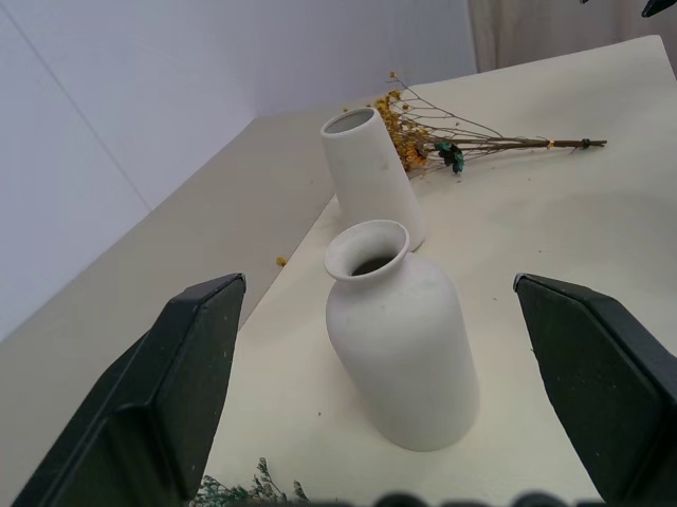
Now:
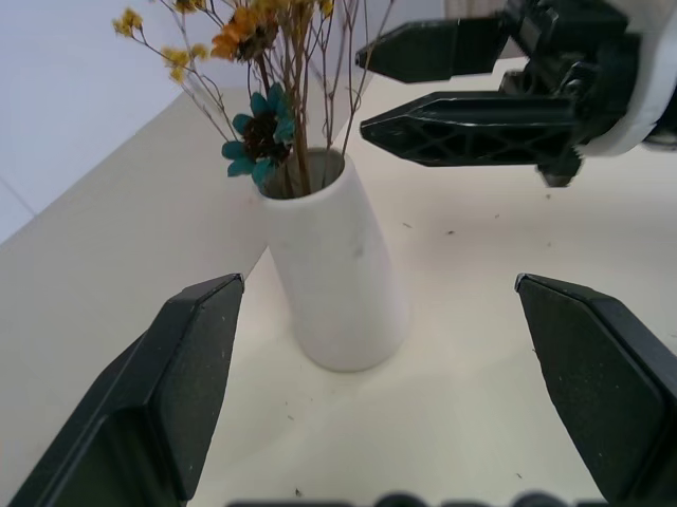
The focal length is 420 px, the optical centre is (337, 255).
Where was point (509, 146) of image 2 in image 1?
moved
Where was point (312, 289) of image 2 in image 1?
[359, 188]
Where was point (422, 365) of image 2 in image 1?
[440, 252]
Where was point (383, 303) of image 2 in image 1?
[408, 203]
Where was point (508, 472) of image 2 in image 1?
[496, 296]
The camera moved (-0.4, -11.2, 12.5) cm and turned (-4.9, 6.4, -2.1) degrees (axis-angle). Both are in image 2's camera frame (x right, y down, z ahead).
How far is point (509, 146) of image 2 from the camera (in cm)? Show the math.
In image 1: it moved, so can't triangulate
Depth by eye ~ 14.1 cm
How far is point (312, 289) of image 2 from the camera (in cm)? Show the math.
In image 1: (359, 188)
Lens distortion: small
Corrected for the turn = (359, 188) rotated by (4.9, -6.4, 2.1) degrees = (315, 151)
Disparity in y = 151 - 289 = -138 px
Pixels from centre = 151 - 255 = -104 px
Depth = (focal length * move down - pixels from centre * move ahead) / disparity = (420 * (-11.2) - (-104) * 12.5) / (-138) = (-4704 - (-1300)) / (-138) = -3404 / (-138) = 24.7 cm
